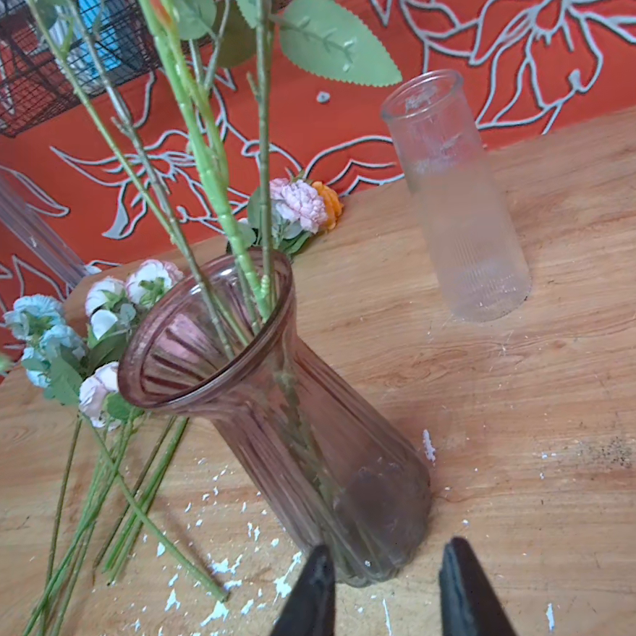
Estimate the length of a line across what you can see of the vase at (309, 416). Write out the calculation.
Physical span ≈ 21.6 cm
Endpoints: (166, 294), (426, 516)
Span in pixels = √((426 − 166)² + (516 − 294)²) = 342 px
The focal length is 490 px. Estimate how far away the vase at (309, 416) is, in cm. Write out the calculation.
Depth = focal length × physical span / span in pixels = 490 × 21.6 / 342 = 30.9 cm
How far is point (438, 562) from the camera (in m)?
0.331
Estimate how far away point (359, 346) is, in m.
0.509
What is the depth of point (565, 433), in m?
0.357
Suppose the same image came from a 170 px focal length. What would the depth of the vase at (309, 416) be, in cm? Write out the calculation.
Depth = focal length × physical span / span in pixels = 170 × 21.6 / 342 = 10.7 cm
